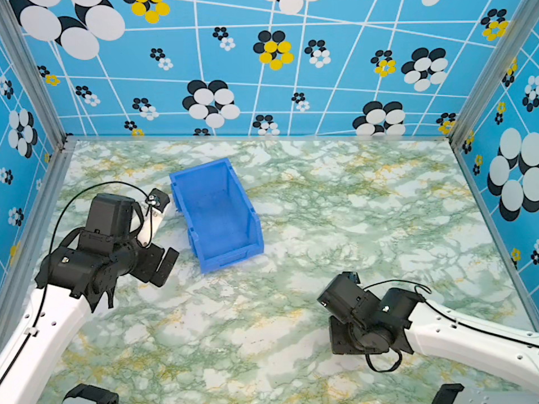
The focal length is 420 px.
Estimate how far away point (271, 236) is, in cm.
102.0
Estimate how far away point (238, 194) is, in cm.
96.8
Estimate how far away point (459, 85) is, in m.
1.118
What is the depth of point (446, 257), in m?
0.980
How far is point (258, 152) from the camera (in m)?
1.199
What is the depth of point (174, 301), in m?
0.919
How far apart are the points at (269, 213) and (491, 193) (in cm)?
60.0
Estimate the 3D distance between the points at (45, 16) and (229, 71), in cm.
45.7
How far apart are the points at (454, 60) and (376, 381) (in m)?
0.792
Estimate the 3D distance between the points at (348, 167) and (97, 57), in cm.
73.2
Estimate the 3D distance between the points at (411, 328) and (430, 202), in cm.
60.1
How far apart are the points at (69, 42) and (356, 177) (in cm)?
81.7
